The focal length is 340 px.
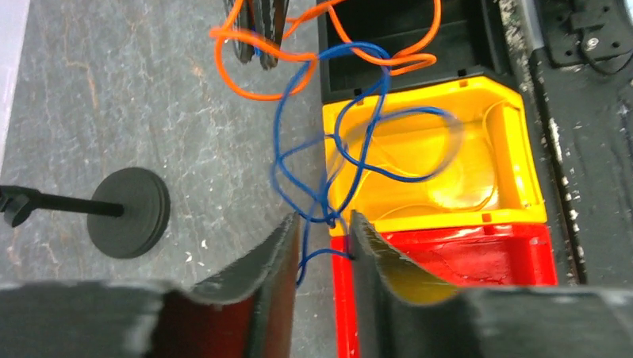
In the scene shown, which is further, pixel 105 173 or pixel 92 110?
pixel 92 110

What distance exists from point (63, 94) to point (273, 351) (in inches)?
23.93

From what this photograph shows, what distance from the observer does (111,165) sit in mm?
471

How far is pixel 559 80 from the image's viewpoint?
1.087 feet

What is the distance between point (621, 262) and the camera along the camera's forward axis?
28.6 centimetres

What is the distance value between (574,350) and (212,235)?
0.406m

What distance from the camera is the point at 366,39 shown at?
398 mm

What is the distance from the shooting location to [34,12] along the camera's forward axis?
1.934ft

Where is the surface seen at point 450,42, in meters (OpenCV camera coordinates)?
(0.149, -0.151, 0.371)

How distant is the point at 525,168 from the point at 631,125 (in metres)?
0.121

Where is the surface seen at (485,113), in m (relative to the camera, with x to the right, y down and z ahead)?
(0.159, -0.062, 0.313)

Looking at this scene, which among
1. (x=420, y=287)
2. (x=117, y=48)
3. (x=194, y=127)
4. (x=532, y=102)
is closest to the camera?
(x=420, y=287)

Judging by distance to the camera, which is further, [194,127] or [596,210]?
[194,127]

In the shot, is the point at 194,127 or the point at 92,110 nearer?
the point at 194,127

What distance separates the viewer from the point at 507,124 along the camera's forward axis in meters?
0.295

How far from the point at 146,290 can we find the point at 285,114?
0.388 metres

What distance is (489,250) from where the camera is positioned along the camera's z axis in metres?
0.316

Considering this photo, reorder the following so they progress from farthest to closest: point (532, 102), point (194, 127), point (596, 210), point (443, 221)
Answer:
point (194, 127)
point (532, 102)
point (596, 210)
point (443, 221)

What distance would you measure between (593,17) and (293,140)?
33.1 centimetres

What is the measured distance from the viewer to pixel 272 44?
0.413 ft

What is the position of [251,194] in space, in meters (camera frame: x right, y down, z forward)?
(-0.075, 0.018, 0.402)

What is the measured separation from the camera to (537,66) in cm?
34.1

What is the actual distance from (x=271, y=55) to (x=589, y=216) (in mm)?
327
